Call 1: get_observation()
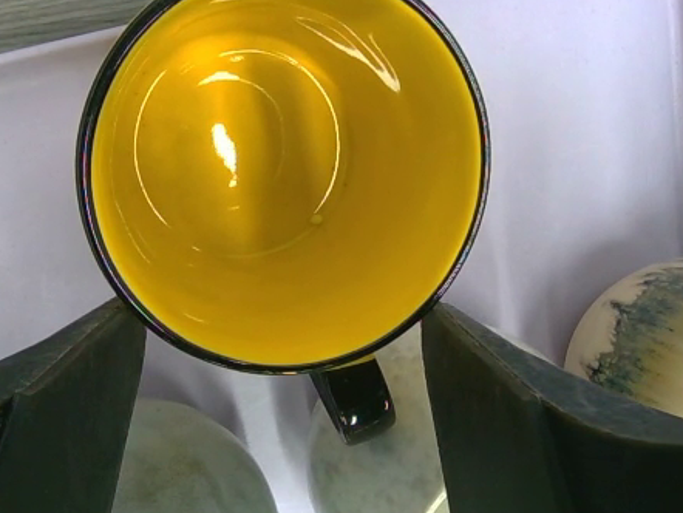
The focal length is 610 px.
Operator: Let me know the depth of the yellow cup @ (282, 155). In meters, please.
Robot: Around 0.181 m.
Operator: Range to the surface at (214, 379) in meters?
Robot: 0.219 m, roughly.
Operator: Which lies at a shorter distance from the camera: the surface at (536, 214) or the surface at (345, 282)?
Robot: The surface at (345, 282), I think.
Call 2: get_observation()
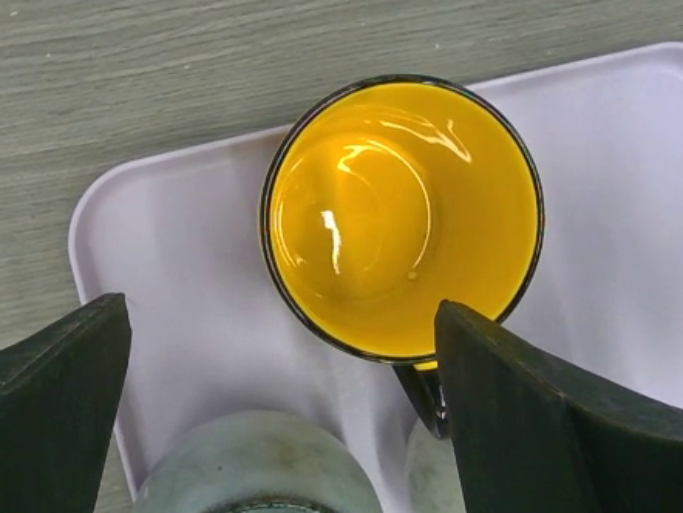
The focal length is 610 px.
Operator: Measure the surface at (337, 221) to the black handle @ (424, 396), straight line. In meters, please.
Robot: That's roughly 0.086 m.
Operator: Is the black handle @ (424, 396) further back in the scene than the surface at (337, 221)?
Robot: No
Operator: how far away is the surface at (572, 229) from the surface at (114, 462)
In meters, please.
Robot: My estimate is 0.230 m.
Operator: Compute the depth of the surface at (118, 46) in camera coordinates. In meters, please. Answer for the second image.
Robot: I'd say 0.247 m.
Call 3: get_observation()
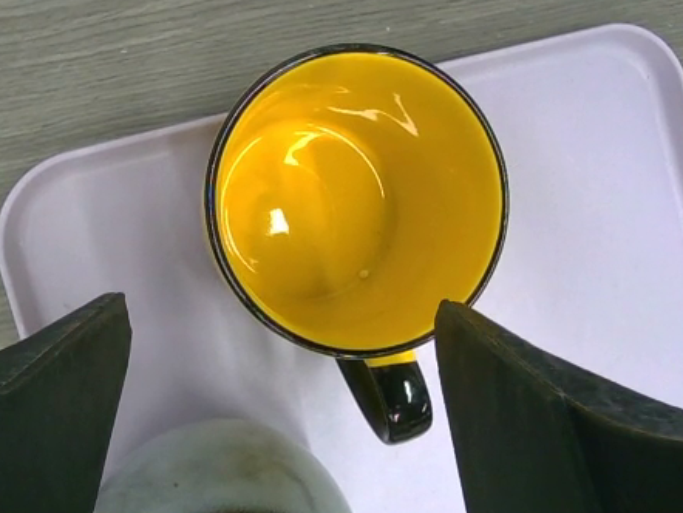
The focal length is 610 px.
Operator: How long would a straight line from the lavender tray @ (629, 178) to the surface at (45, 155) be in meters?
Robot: About 0.260 m, straight-line.
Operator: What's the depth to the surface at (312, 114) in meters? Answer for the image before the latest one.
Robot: Roughly 0.176 m from the viewpoint.
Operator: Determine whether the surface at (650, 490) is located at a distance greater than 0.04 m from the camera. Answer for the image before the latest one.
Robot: Yes
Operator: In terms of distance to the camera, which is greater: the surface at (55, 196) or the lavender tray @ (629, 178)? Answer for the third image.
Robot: It's the lavender tray @ (629, 178).
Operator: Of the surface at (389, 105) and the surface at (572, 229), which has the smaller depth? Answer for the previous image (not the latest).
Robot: The closer one is the surface at (389, 105).
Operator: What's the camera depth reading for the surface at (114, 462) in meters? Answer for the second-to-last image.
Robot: Close to 0.254 m.
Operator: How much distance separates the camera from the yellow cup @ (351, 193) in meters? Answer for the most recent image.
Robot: Somewhere near 0.247 m.
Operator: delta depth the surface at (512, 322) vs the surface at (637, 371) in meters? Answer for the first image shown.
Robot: Just about 0.046 m.
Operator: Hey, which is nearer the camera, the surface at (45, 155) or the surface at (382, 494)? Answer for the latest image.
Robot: The nearer one is the surface at (45, 155).
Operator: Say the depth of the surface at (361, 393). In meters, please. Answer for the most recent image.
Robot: About 0.201 m.
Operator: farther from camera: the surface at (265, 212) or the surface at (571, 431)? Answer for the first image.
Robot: The surface at (265, 212) is the farther one.
